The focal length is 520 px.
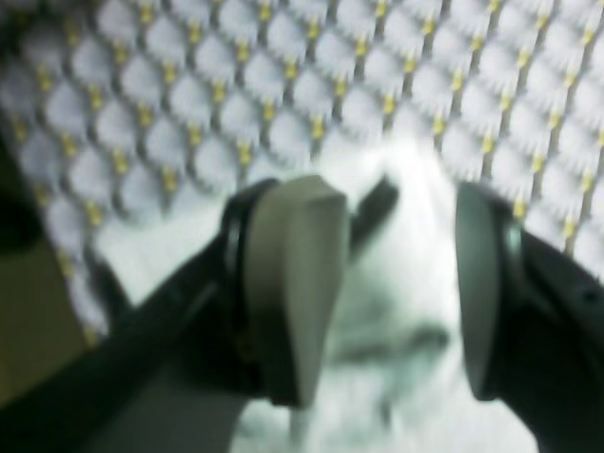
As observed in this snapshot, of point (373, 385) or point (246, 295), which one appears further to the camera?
point (373, 385)

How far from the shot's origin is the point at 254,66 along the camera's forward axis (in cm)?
27.1

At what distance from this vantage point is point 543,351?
0.246 feet

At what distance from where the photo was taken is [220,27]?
10.87 inches

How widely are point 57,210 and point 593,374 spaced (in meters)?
0.251

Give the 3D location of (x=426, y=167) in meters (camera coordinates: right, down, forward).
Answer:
(0.062, -0.029, 0.252)

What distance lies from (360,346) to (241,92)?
0.137 m

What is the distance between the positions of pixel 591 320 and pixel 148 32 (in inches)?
10.37

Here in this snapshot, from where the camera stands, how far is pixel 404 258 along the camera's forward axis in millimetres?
240

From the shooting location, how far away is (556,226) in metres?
0.241

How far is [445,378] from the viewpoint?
228 millimetres

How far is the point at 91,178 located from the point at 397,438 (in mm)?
186

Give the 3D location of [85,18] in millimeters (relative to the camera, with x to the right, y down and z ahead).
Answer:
(-105, -102, 283)

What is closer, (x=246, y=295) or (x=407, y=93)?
(x=246, y=295)

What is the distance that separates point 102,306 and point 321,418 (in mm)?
111

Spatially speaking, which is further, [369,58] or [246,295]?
[369,58]

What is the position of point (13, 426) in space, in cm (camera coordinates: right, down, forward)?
(-3.1, 2.2, 6.1)

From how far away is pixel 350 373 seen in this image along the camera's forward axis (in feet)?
0.759

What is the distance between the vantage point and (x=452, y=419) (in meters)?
0.225

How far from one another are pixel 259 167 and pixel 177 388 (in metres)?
0.191

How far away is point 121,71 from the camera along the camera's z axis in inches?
10.85
